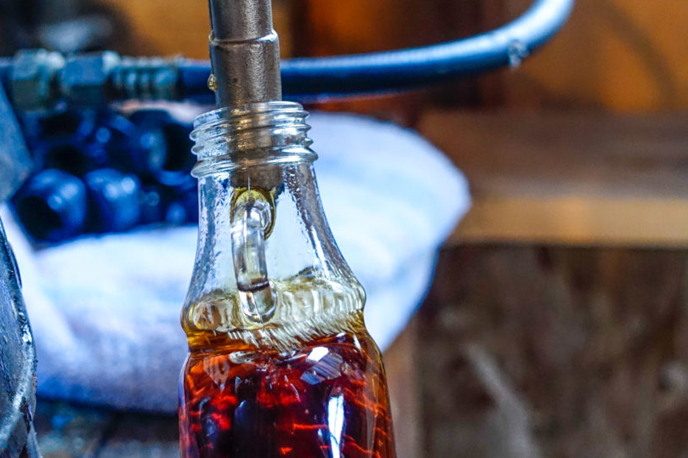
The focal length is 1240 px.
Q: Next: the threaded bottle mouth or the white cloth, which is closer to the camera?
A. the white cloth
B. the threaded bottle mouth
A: B.
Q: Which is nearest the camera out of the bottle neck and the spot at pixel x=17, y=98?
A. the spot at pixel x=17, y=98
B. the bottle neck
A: B.
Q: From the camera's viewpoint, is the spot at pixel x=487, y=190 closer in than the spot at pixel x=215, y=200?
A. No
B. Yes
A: A.
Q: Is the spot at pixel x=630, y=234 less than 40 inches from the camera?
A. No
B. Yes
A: B.
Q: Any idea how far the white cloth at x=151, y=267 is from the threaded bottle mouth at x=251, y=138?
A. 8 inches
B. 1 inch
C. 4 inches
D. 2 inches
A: A.
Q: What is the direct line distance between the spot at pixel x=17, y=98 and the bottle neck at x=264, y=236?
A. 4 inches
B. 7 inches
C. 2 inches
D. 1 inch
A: B.
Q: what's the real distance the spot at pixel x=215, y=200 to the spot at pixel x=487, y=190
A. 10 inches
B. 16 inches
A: B.
